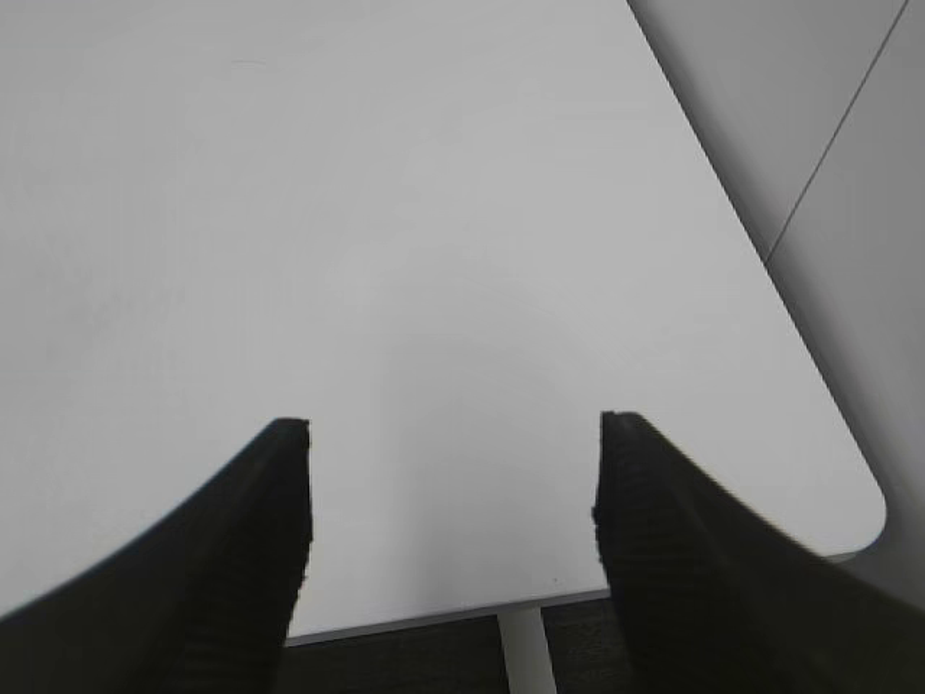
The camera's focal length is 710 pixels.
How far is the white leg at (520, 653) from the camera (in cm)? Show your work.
Real size ≈ 6.9 cm
Opposite edges: (505, 656), (546, 649)
Apparent size = √((546 − 505)² + (656 − 649)²) = 42 px
Depth = focal length × real size ÷ apparent size = 710 × 6.9 ÷ 42 = 116.6 cm
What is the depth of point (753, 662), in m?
0.063
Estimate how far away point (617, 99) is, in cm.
56.5
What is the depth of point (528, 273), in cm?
45.8
